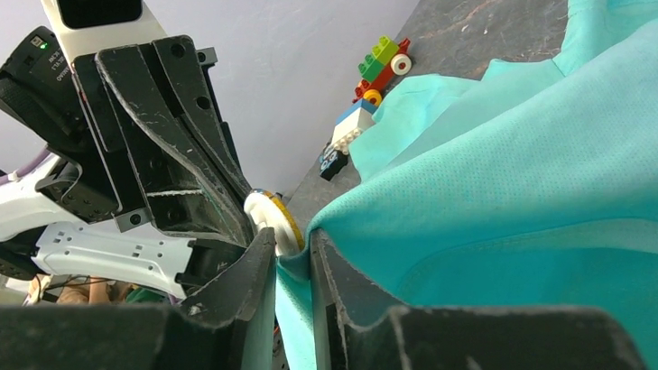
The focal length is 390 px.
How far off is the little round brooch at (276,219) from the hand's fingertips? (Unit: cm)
approximately 0.9 cm
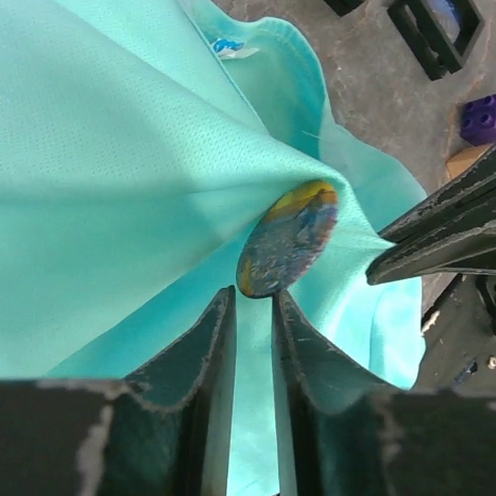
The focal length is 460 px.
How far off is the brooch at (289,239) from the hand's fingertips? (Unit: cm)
approximately 2.4 cm
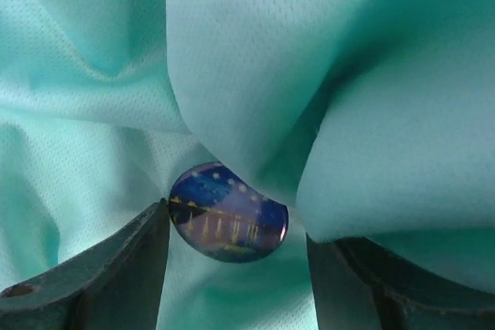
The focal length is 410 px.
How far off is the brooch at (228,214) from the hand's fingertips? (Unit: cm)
approximately 1.0 cm
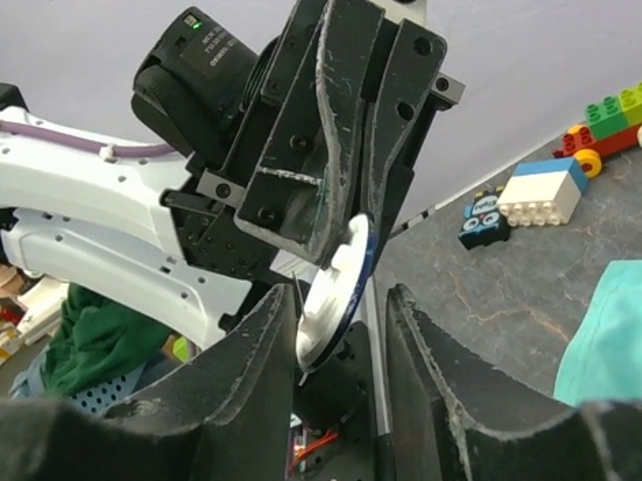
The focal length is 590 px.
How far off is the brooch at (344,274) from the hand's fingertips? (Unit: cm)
approximately 0.8 cm
